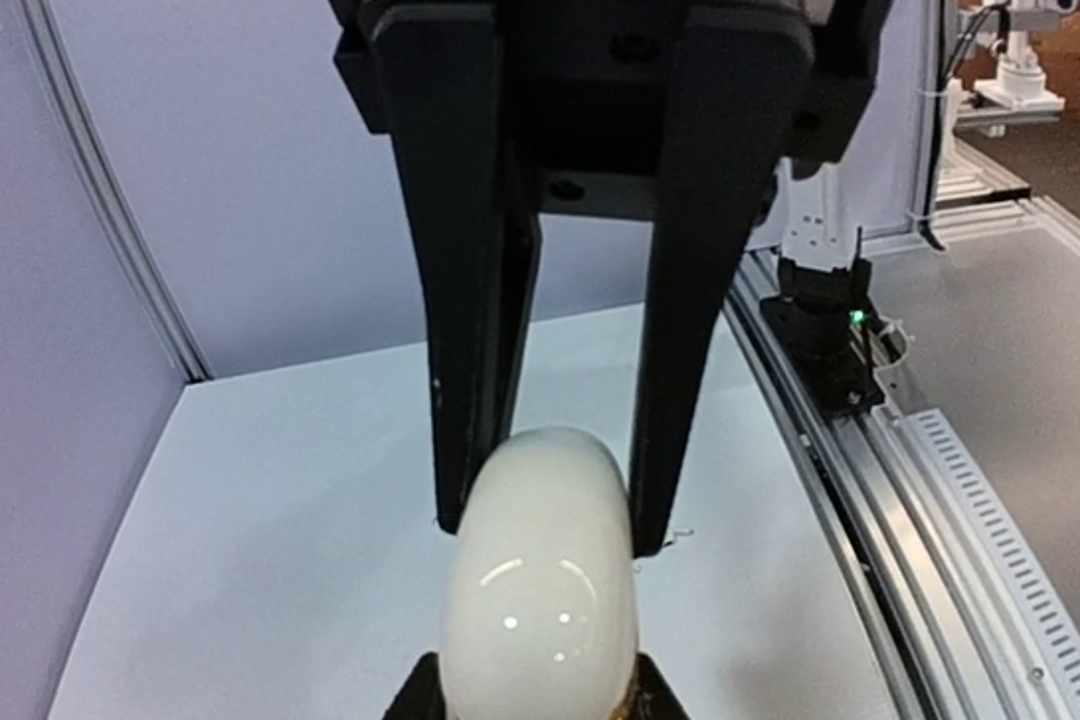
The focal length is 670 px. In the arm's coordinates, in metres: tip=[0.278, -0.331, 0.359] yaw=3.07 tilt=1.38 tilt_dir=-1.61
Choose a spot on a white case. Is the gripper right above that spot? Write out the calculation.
White case: pixel (539, 606)
Where the gripper would land: (534, 683)
Offset right in the picture ≈ 0.007 m
Offset up in the picture ≈ -0.008 m (measured in the arm's xy plane; from this camera angle, the point appears above the landing spot)
Picture right, in the arm's axes = (cos(yaw), sin(yaw)) = (cos(3.07), sin(3.07)) = (-0.997, 0.072)
Picture up, in the arm's axes = (-sin(yaw), cos(yaw)) = (-0.072, -0.997)
Move = offset right × picture right + offset up × picture up = 0.007 × (-0.997, 0.072) + (-0.008) × (-0.072, -0.997) = (-0.006, 0.008) m
Goal = tip + move = (0.278, -0.331) + (-0.006, 0.008) = (0.272, -0.323) m
Length of the move = √((-0.006)² + 0.008²) = 0.010 m
Lined up (within 0.02 m)? 0.010 < 0.02, so yes
